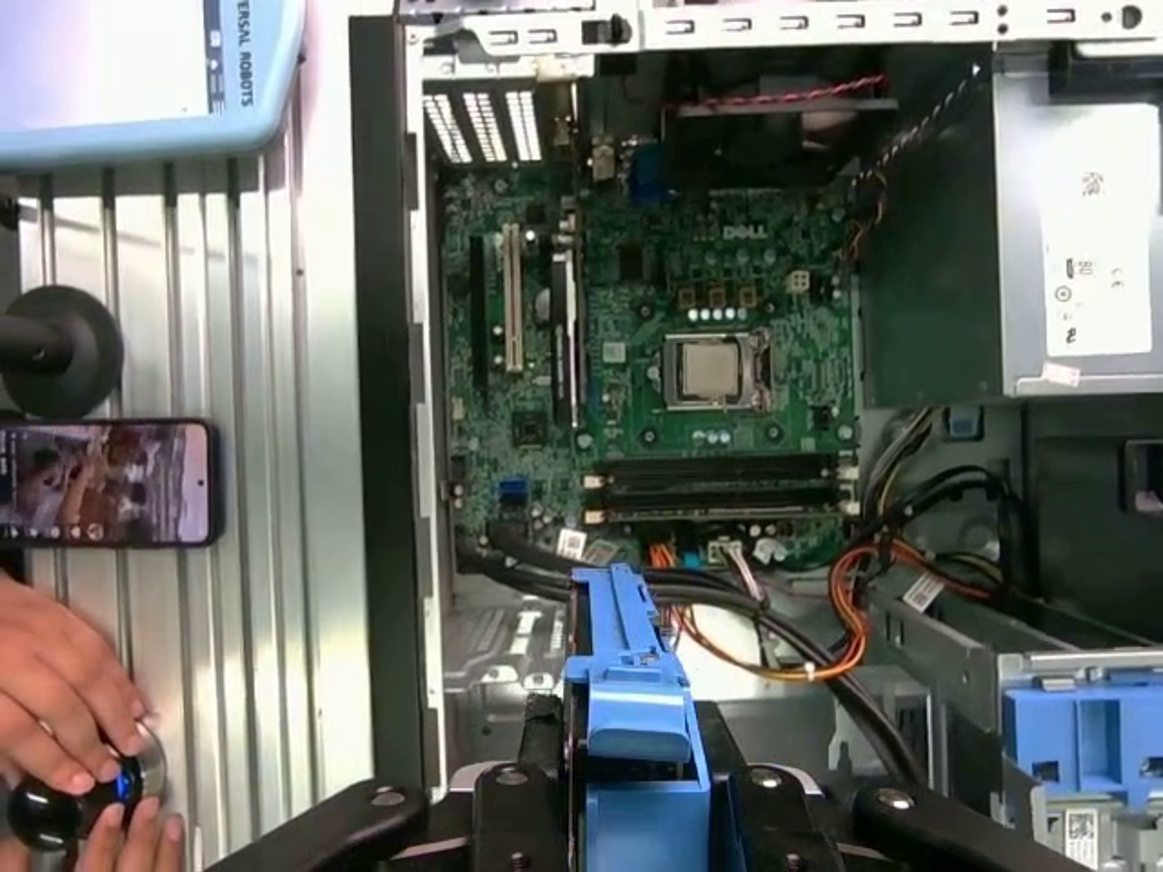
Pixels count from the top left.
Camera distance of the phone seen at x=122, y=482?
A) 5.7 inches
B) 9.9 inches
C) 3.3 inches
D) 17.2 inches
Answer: D
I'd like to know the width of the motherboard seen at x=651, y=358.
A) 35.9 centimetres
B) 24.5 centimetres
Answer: B
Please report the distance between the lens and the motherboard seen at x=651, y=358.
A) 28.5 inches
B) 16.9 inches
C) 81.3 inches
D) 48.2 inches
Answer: B
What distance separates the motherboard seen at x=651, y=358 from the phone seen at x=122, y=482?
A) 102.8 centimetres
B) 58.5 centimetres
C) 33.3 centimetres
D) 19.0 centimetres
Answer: C
